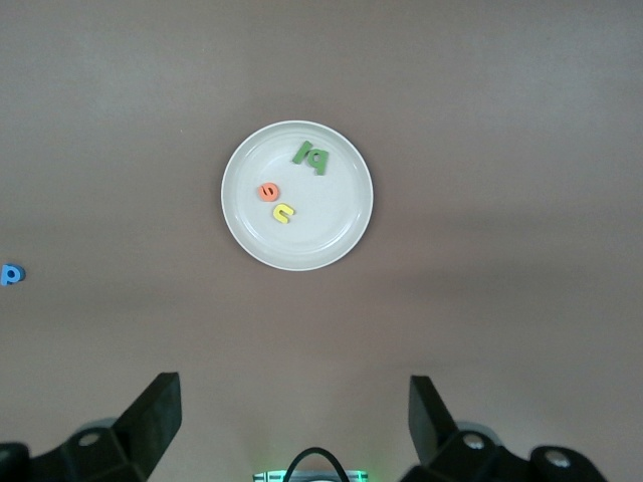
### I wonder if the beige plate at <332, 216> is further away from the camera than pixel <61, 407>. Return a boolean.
False

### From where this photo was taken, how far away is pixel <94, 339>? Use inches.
23.4 in

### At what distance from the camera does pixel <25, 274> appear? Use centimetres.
56.0 cm

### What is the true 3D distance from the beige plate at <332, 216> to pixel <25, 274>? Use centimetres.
45.4 cm

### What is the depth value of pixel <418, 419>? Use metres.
0.133 m

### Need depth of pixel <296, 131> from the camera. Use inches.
19.6 in

